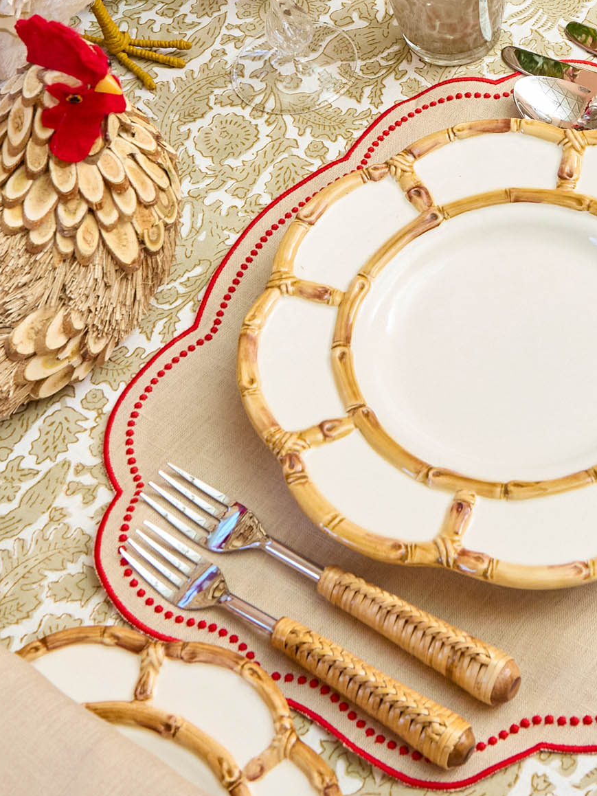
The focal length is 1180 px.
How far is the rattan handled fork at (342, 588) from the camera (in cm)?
77.9
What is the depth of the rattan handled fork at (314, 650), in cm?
76.3
